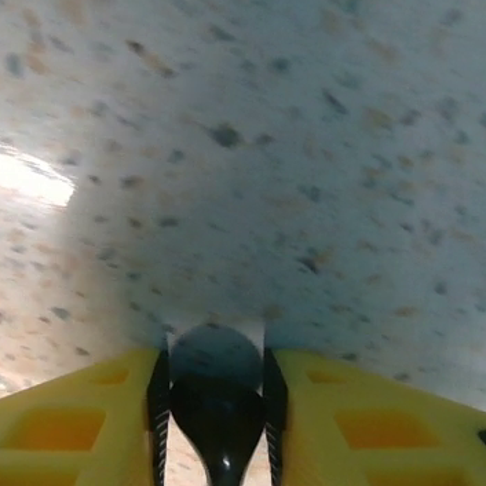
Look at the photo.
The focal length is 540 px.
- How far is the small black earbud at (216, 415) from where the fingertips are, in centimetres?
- 0.7 cm
